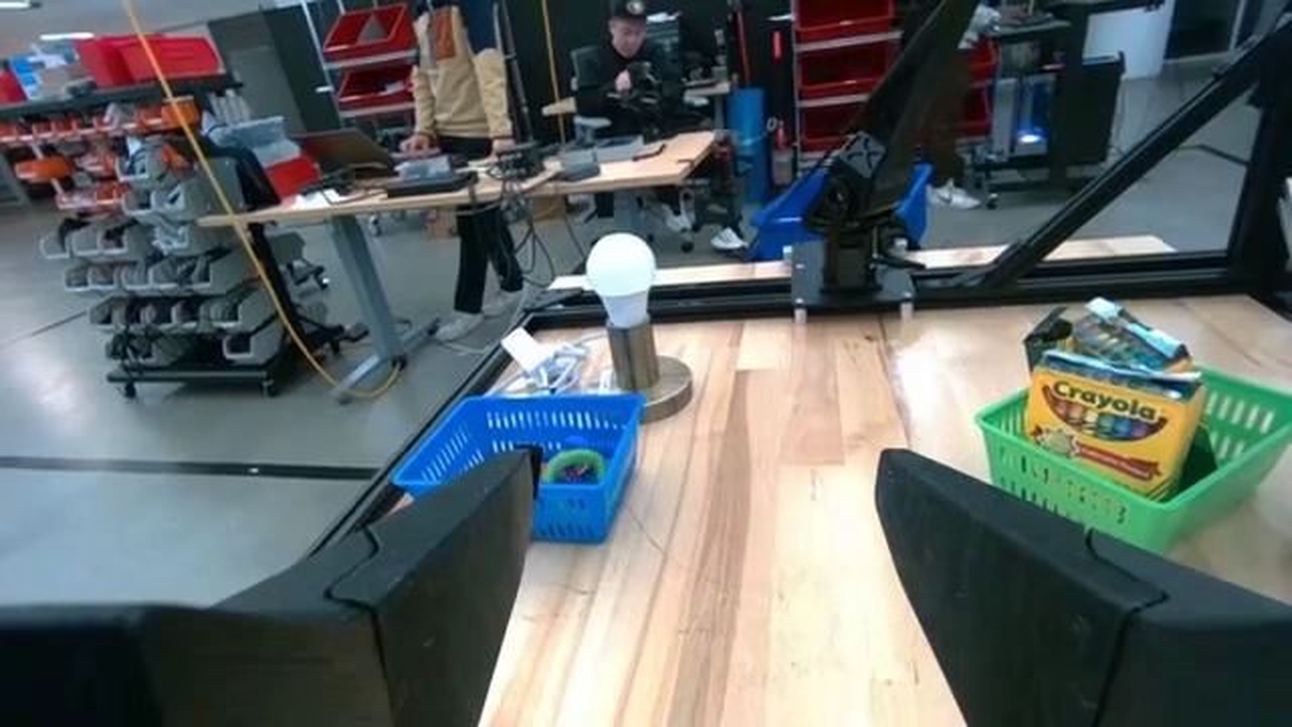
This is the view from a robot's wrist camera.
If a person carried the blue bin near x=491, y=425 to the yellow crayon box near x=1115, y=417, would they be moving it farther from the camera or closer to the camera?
closer
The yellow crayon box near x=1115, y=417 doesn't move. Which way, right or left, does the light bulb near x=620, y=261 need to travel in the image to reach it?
right
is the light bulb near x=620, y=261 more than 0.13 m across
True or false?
false
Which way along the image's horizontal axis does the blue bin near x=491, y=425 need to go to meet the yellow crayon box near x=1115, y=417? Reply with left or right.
right
